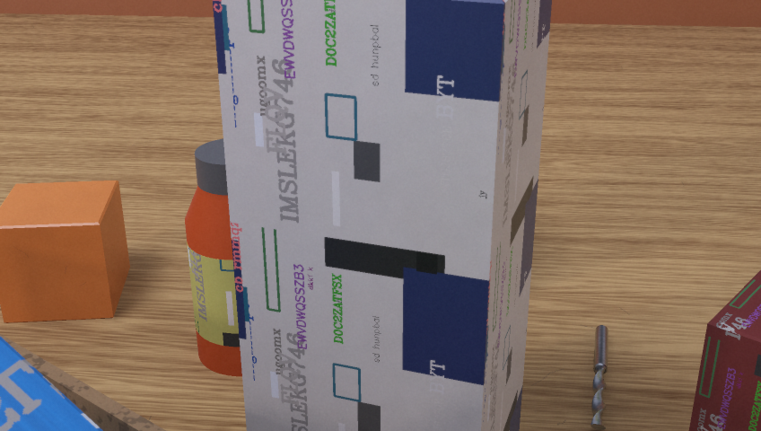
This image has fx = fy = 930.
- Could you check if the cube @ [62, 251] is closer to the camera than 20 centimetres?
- no
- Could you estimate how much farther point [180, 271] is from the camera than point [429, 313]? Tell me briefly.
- 23.5 centimetres farther.
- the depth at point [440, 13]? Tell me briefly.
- I'd say 21.0 centimetres.
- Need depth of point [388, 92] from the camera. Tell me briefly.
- Looks like 22.2 centimetres.
